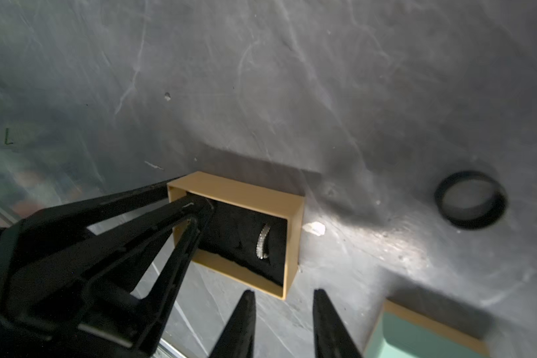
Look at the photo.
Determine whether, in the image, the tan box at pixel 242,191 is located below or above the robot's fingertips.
above
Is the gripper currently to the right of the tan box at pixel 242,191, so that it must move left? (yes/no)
yes
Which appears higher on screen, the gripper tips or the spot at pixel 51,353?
the gripper tips
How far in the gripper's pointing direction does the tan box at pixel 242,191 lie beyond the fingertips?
5.0cm
